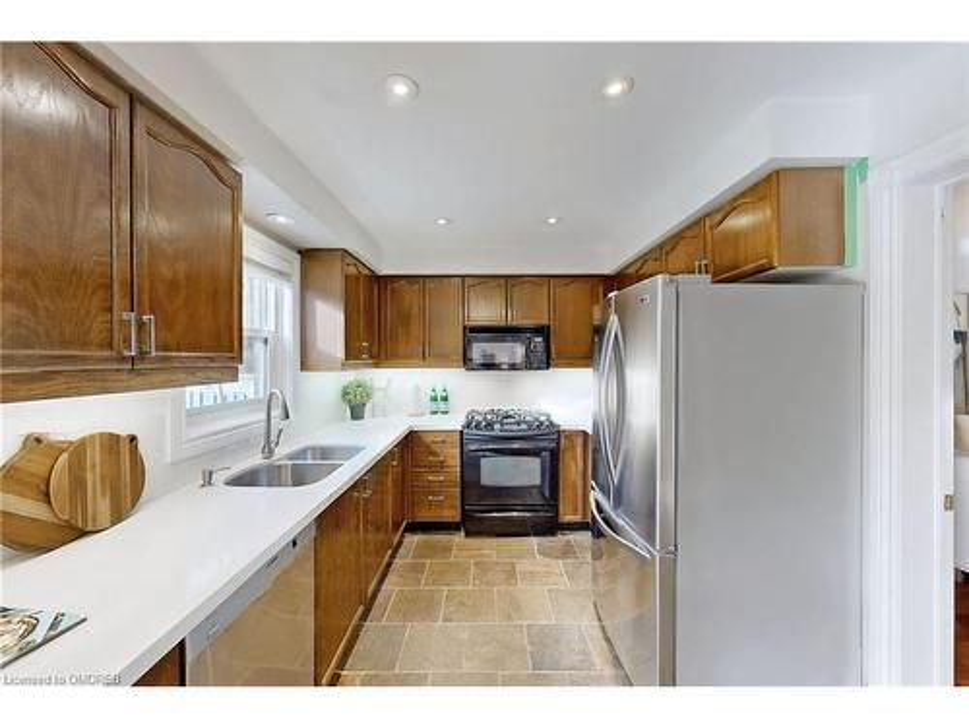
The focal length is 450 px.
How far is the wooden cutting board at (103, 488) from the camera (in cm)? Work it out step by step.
Opposite edges: (98, 432), (98, 532)
Physical size: about 29.8 cm
Apparent size = 532 - 432 = 100 px
Distance = focal length * physical size / apparent size = 450 * 29.8 / 100 = 134.1 cm
